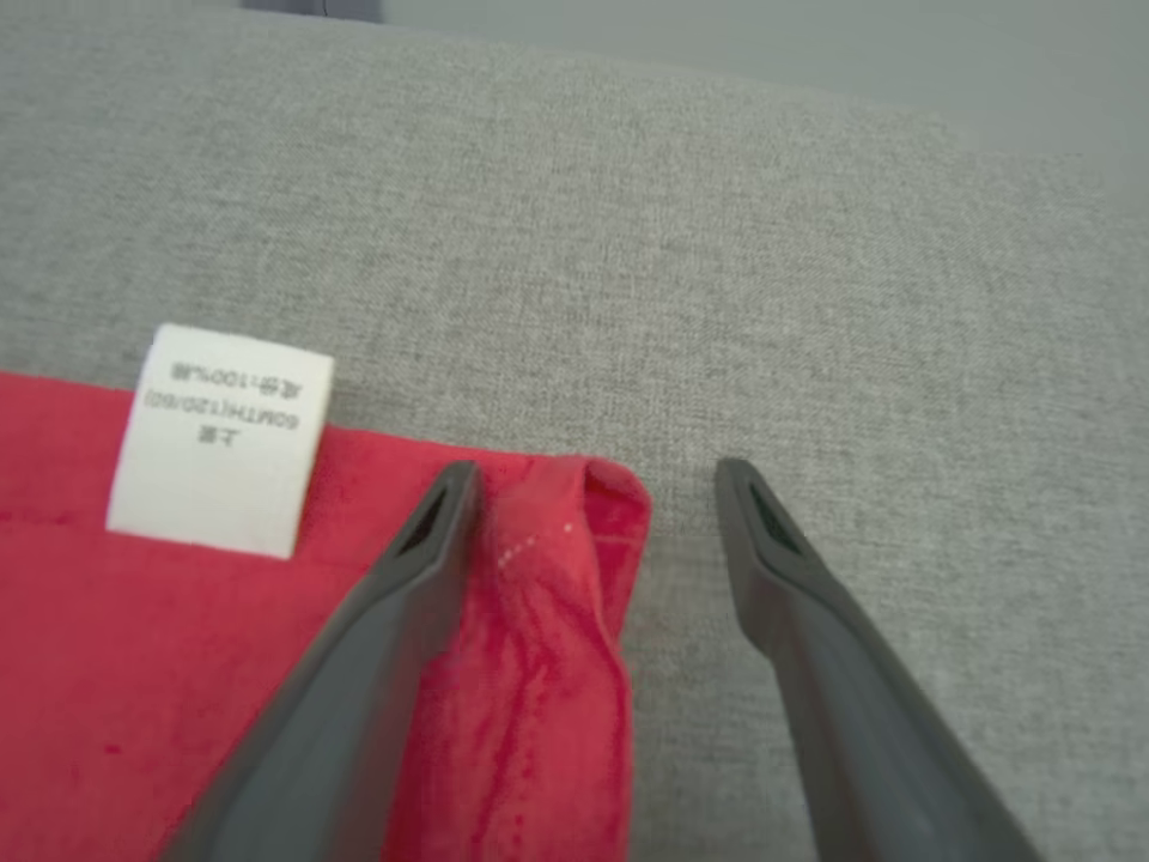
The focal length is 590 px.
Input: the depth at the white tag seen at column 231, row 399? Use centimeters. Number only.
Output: 8.6
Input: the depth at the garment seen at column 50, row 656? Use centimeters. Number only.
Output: 8.3
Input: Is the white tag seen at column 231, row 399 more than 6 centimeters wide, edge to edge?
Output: No.
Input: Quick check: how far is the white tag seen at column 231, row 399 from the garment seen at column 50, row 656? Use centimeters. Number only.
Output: 4.5
